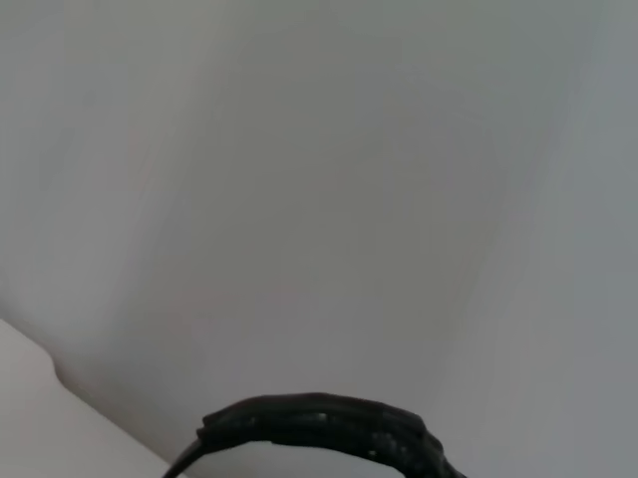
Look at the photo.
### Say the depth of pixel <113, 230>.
about 52.4 centimetres

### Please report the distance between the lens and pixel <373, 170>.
about 41.6 centimetres

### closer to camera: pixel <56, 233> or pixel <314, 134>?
pixel <314, 134>

